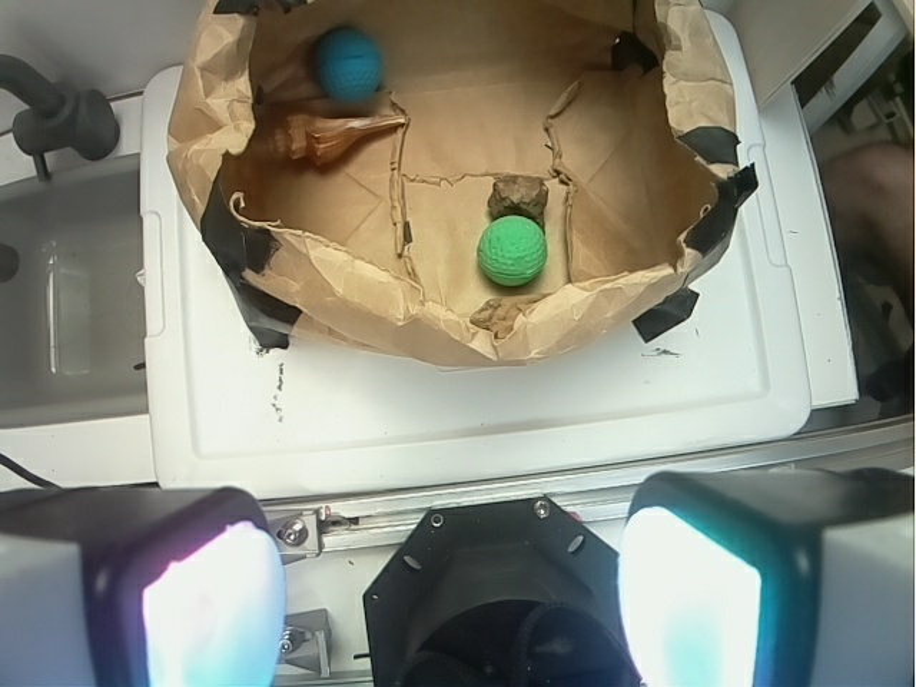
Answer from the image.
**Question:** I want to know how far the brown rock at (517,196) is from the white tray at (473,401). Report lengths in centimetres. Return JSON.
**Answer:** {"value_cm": 12.7}

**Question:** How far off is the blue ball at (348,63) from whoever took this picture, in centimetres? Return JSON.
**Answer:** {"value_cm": 27.3}

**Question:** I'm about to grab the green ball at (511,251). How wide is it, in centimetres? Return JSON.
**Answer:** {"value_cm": 4.1}

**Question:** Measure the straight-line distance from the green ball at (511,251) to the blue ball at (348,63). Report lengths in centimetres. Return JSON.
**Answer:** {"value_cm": 14.9}

